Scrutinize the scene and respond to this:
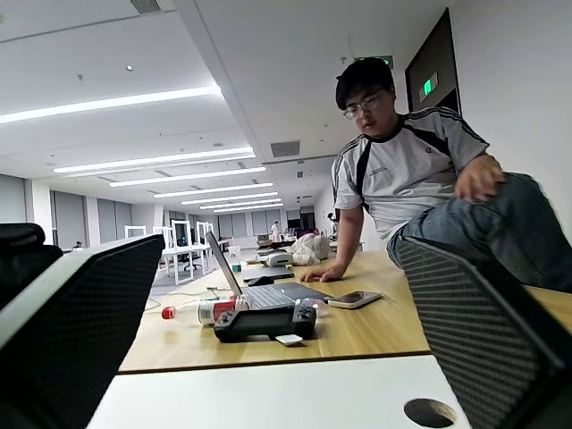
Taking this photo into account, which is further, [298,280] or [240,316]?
[298,280]

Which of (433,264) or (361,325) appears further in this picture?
(361,325)

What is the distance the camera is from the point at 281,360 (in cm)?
44.7

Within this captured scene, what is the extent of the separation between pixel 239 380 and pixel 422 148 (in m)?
0.995

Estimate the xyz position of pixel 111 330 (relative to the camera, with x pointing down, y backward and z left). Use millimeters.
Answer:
(23, -62, 40)

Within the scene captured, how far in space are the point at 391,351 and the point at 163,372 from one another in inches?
15.09

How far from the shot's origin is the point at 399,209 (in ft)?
3.533

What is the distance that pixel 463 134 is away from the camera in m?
0.974

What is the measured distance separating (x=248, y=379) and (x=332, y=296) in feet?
1.626

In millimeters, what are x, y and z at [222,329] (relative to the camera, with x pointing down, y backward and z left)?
(203, -549, 132)

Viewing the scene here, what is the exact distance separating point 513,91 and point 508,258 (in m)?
1.601

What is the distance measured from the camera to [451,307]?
0.231ft

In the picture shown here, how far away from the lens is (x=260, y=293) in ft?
3.063

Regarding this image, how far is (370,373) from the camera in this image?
377mm

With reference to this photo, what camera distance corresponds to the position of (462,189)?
0.791m

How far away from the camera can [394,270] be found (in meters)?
1.152

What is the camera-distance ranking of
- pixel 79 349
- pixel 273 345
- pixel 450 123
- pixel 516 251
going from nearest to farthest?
pixel 79 349 < pixel 273 345 < pixel 516 251 < pixel 450 123

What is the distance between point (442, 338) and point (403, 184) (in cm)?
107.3

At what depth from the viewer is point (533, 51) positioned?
1.533m

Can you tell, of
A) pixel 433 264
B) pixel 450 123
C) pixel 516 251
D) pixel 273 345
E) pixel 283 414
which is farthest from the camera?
pixel 450 123

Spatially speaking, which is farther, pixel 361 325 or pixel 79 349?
pixel 361 325

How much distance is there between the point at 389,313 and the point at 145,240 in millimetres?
645

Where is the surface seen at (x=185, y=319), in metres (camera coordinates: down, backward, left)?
(0.233, -0.699, 0.263)
